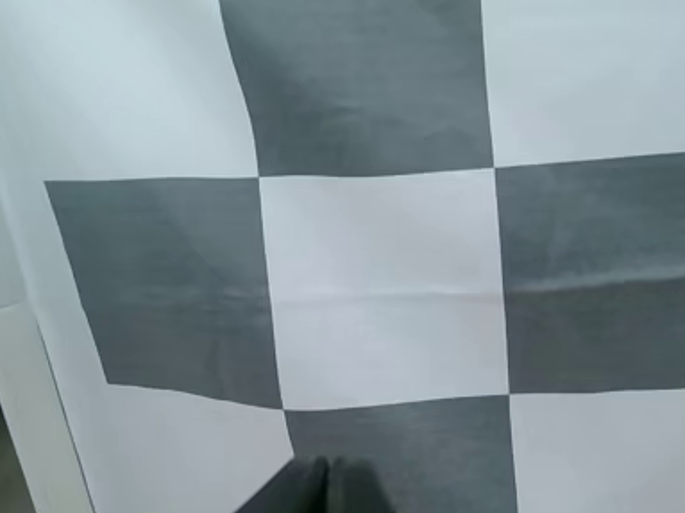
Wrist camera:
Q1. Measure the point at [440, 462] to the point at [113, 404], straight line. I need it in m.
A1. Around 0.248 m.

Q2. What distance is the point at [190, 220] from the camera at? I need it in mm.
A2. Around 469 mm.

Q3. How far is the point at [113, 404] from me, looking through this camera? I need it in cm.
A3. Estimated at 53.1 cm.

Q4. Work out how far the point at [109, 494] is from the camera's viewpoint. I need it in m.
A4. Close to 0.567 m.

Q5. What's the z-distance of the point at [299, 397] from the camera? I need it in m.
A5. Maybe 0.477 m.

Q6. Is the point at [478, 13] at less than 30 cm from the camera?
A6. nope

